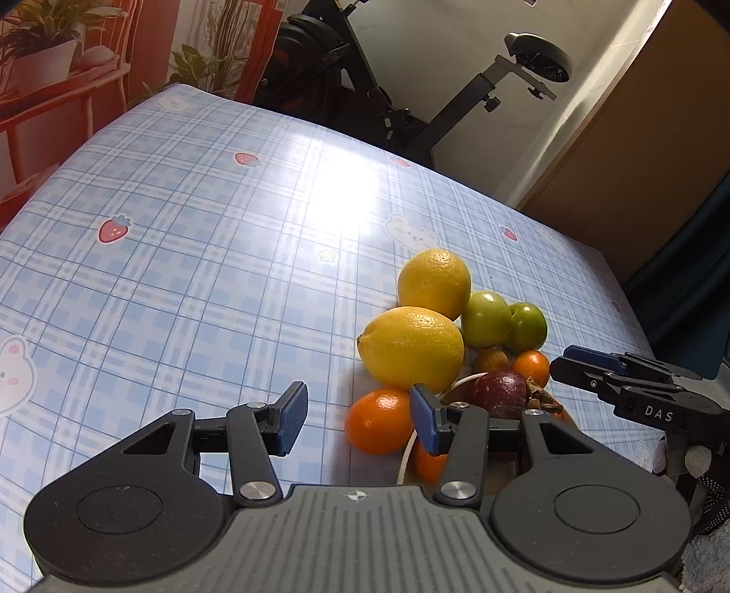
**How wide is the lemon located at (406, 346) where the fingers would close on it in m? Leave out the unit.**
0.064

**Distance from camera: which is greater, the green apple located at (485, 318) or the exercise bike?**
exercise bike

